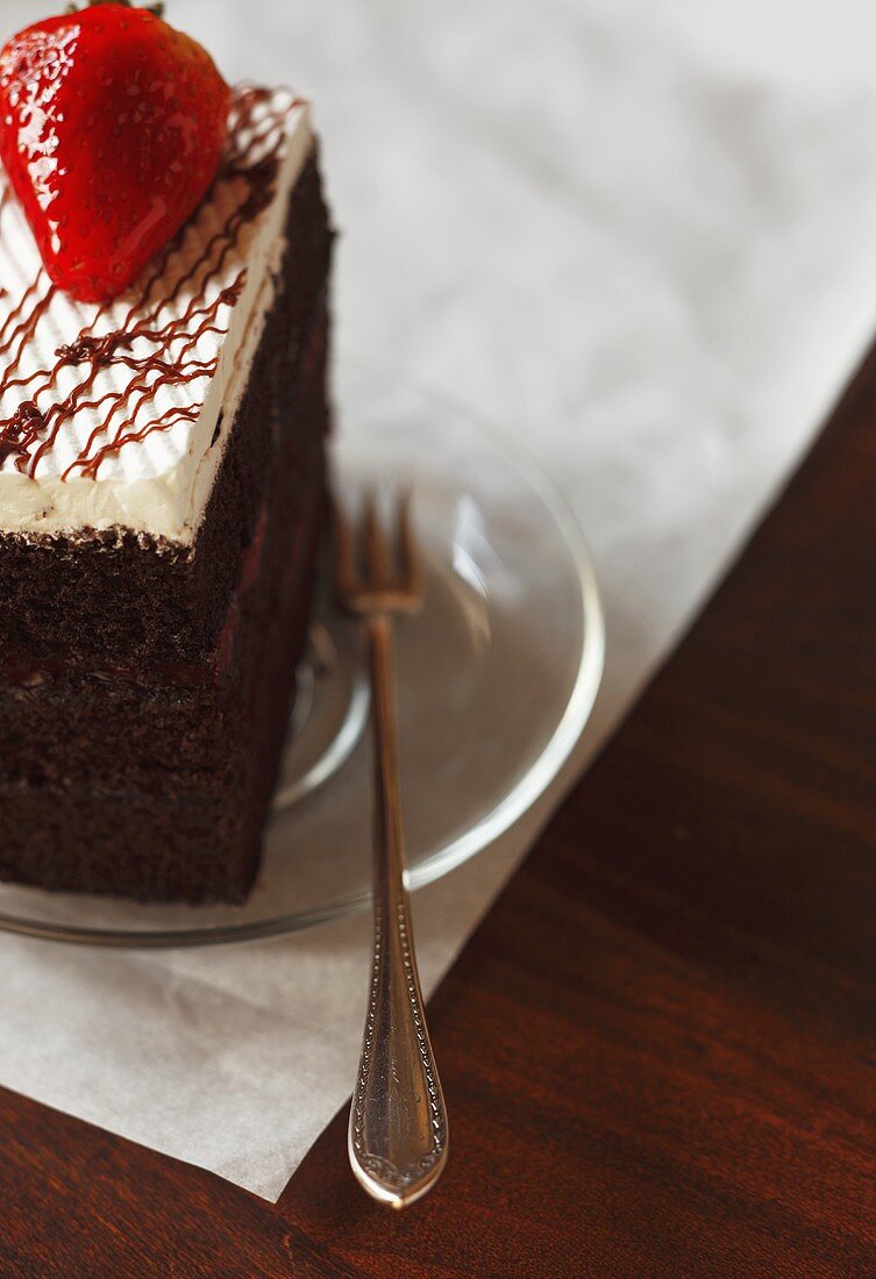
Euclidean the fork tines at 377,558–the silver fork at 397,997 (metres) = 0.12
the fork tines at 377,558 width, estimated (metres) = 0.02
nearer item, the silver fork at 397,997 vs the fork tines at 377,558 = silver fork
